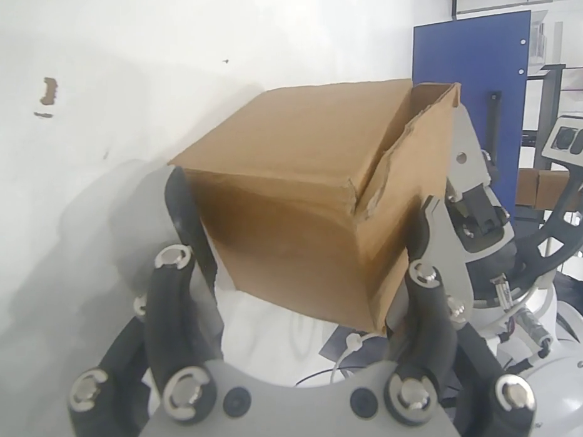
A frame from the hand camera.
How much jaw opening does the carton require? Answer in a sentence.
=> For the carton, the width is 86 mm.
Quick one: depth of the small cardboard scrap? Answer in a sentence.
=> The camera's distance to the small cardboard scrap comes out to 85 mm.
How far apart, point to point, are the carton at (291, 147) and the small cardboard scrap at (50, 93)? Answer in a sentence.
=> A string stretched from the carton to the small cardboard scrap would measure 75 mm.
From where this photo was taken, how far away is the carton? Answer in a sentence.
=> The depth of the carton is 105 mm.
